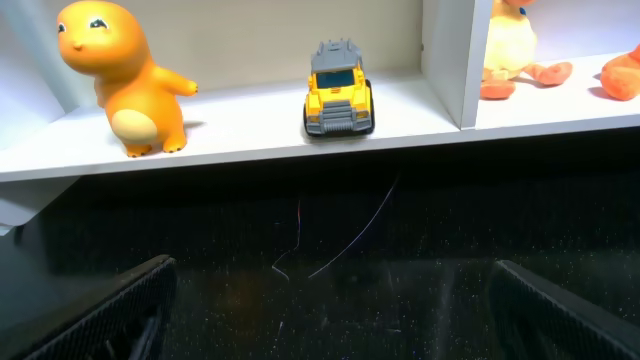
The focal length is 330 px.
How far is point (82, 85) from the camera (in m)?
0.494
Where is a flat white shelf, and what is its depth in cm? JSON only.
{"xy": [250, 130], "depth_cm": 33.8}
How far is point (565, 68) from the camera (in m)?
0.296
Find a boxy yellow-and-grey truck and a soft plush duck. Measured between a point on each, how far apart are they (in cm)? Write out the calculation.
Boxy yellow-and-grey truck: at (338, 90), depth: about 26.9 cm
Soft plush duck: at (510, 45), depth: about 30.8 cm
Gap in the image plane: about 17.7 cm
Depth gap = 30.8 - 26.9 = 3.9 cm
Distance = sqrt(gap in the image plane^2 + depth gap^2) = sqrt(17.7^2 + 3.9^2) = 18.1 cm
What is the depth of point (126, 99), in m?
0.290
